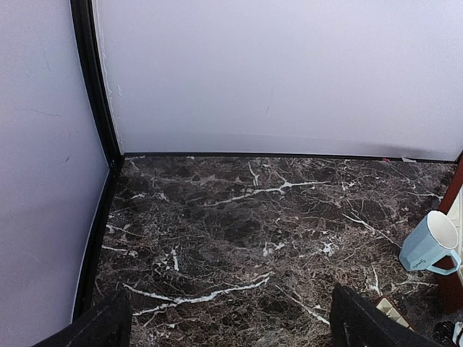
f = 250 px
How far do I need to slide sideways to line up with the blue mug, in metres?
Around 0.334 m right.
Suppose you drive the end effector forward by 0.11 m. Would you still come up short of the blue mug?
Yes
